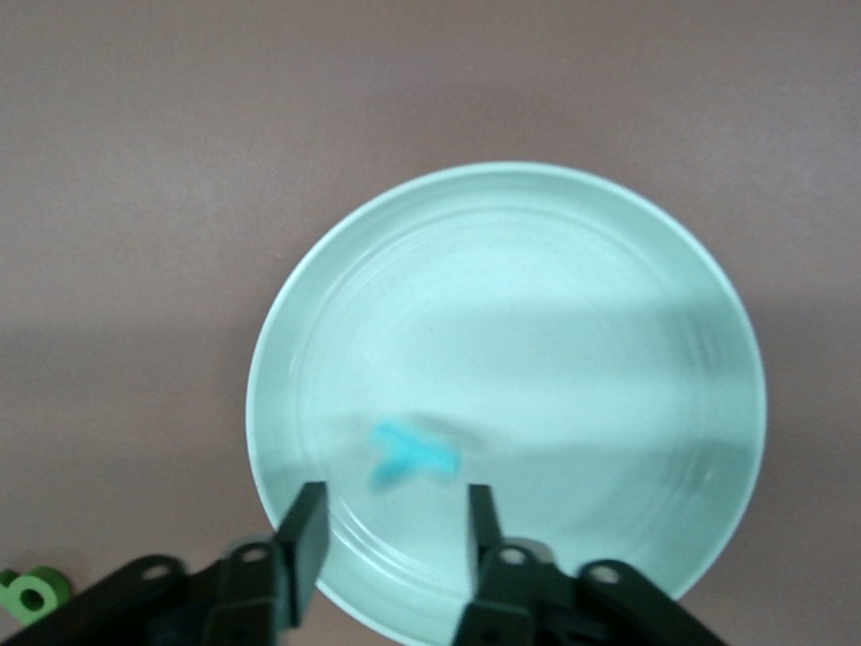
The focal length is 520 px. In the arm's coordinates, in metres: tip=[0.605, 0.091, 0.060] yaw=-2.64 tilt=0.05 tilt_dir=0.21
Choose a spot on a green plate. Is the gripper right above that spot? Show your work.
Green plate: at (521, 310)
Spot straight below the gripper: (413, 452)
Gap right in the picture ≈ 0.046 m
Gap up in the picture ≈ 0.060 m
Picture right, in the arm's axes = (cos(yaw), sin(yaw)) = (cos(-2.64), sin(-2.64)) = (-0.877, -0.481)
Picture up, in the arm's axes = (-sin(yaw), cos(yaw)) = (0.481, -0.877)
Move = gap right · picture right + gap up · picture up = 0.046 · (-0.877, -0.481) + 0.060 · (0.481, -0.877) = (-0.011, -0.075) m
Target = tip + move = (0.605, 0.091) + (-0.011, -0.075) = (0.594, 0.016) m
Length of the move = √((-0.011)² + (-0.075)²) = 0.076 m
Lined up (within 0.02 m)? 0.076 ≥ 0.02, so no
